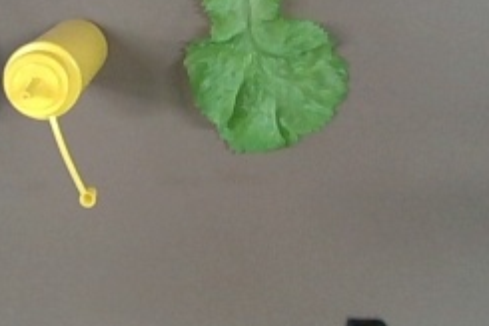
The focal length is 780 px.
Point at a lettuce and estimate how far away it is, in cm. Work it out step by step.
Location: (264, 63)
Endpoints: (190, 89), (301, 18)
Span in pixels = sqrt((301 - 190)^2 + (89 - 18)^2) = 132 px
True span ≈ 9.8 cm
Depth = focal length * true span / span in pixels = 780 * 9.8 / 132 = 57.9 cm
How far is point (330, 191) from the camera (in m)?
0.614
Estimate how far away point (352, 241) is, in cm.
62.0
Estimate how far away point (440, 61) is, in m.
0.592
